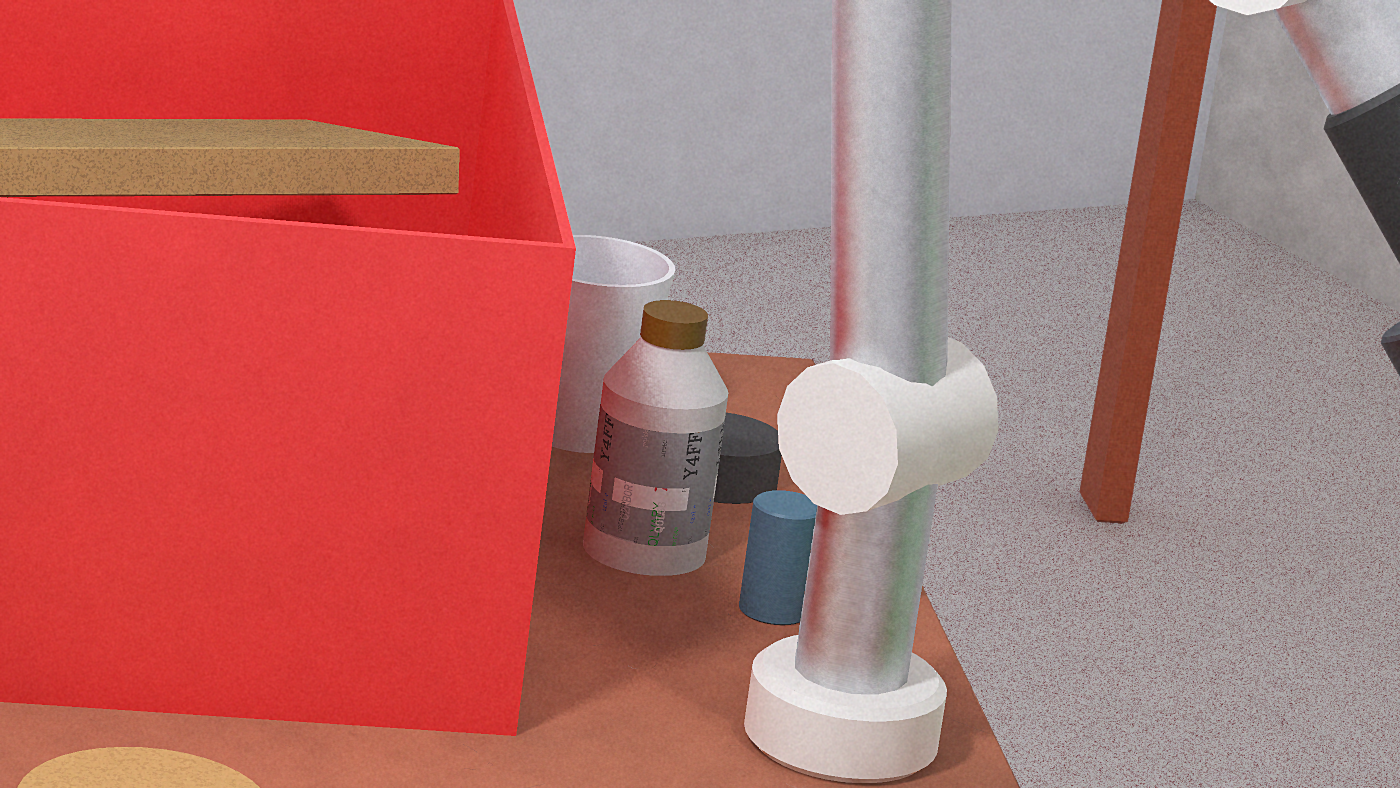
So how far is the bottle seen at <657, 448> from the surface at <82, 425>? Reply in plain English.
About 0.33 m.
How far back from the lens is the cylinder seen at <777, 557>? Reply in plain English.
2.05 m.
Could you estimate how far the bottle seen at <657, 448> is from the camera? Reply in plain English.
2.07 m, roughly.
